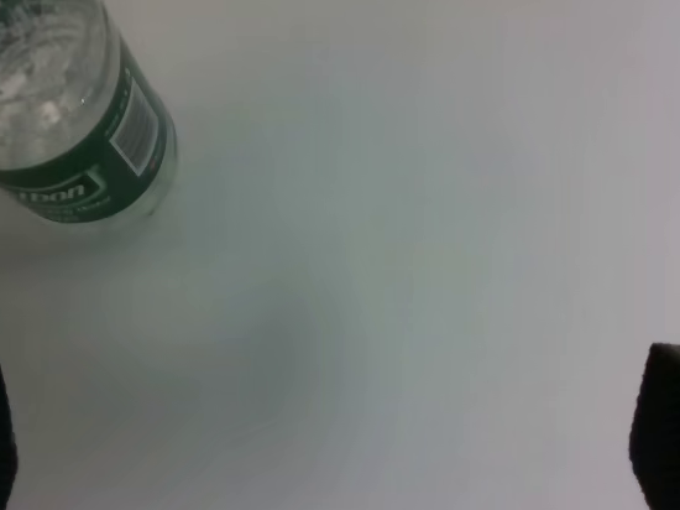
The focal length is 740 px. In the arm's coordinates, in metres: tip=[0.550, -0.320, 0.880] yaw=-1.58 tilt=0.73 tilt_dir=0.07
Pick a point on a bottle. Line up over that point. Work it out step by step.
Bottle: pixel (29, 83)
Going straight down, the gripper lands at: (346, 468)
Gap right in the picture ≈ -0.073 m
Gap up in the picture ≈ 0.085 m
Picture right, in the arm's axes = (cos(yaw), sin(yaw)) = (cos(-1.58), sin(-1.58)) = (-0.009, -1.000)
Picture up, in the arm's axes = (-sin(yaw), cos(yaw)) = (1.000, -0.009)
Move = gap right × picture right + gap up × picture up = -0.073 × (-0.009, -1.000) + 0.085 × (1.000, -0.009) = (0.086, 0.072) m
Goal = tip + move = (0.550, -0.320) + (0.086, 0.072) = (0.636, -0.248) m
Distance to move = √(0.086² + 0.072²) = 0.112 m
Already lined up (within 0.02 m)? 0.112 ≥ 0.02, so no
